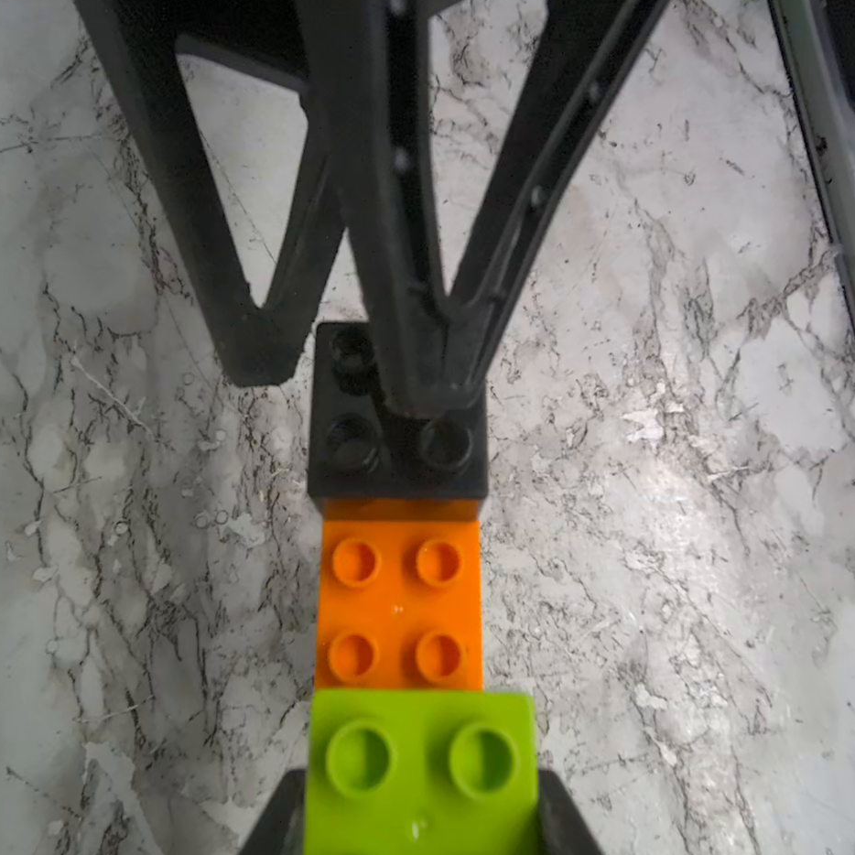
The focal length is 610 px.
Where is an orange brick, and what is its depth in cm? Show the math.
Pixel: (399, 602)
Opposite edges: (318, 604), (480, 605)
Apparent size = √((480 − 318)² + (605 − 604)²) = 162 px
True size ≈ 2.7 cm
Distance = focal length × true size / apparent size = 610 × 2.7 / 162 = 10.2 cm
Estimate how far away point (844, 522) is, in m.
0.246
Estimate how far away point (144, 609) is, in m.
0.230
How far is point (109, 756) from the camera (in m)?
0.216
